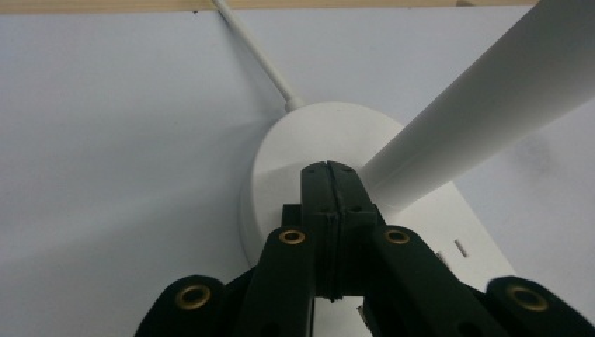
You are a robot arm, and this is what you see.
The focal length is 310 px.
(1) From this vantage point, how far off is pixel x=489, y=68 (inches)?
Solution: 2.7
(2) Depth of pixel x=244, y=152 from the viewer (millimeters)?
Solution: 154
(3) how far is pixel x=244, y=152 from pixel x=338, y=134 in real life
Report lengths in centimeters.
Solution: 4.9
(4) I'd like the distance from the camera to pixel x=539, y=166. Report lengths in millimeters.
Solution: 230
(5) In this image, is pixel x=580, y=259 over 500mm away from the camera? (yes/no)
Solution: No.
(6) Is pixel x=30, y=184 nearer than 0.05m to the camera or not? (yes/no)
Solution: No.
